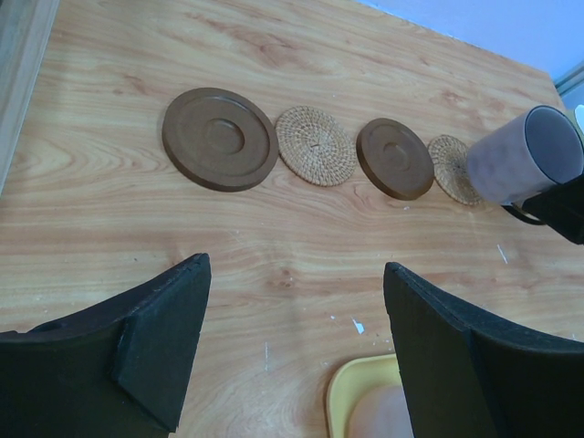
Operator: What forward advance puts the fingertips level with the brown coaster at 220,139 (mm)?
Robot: 192
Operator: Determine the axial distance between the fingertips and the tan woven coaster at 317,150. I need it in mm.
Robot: 225
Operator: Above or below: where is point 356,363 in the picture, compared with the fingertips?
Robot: below
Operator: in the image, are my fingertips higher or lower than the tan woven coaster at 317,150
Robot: lower
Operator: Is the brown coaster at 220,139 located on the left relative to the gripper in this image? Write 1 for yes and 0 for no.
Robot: 1
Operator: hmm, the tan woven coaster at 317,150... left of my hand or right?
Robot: right
